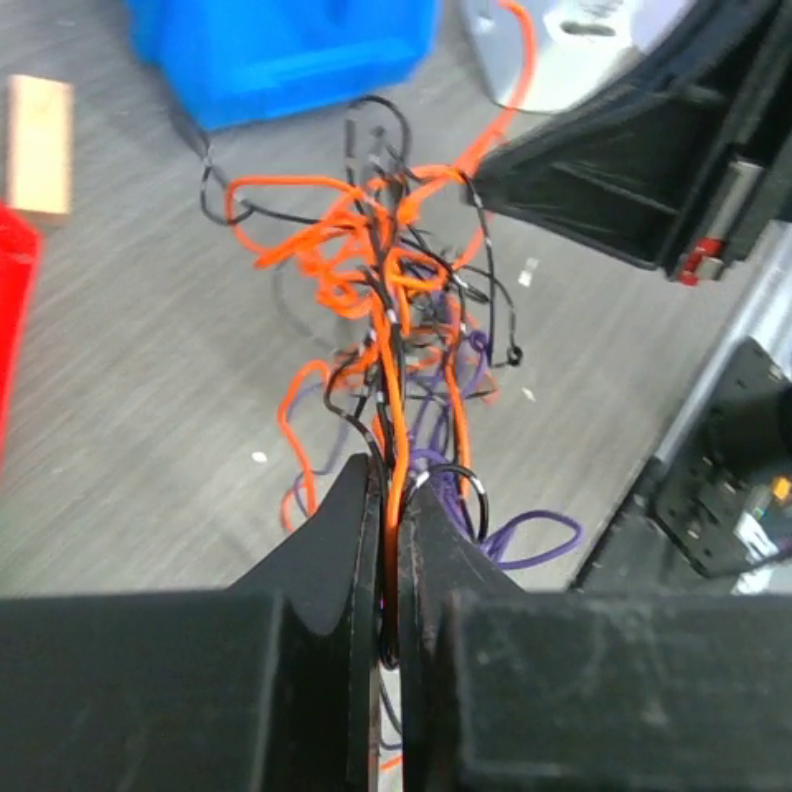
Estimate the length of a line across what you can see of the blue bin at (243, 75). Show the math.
Real size: about 15.0 cm
Edges: (159, 65), (414, 65)
Size in pixels = 414 - 159 = 255 px
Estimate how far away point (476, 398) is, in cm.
44.9
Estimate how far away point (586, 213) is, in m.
0.277
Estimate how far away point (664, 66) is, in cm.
24.5
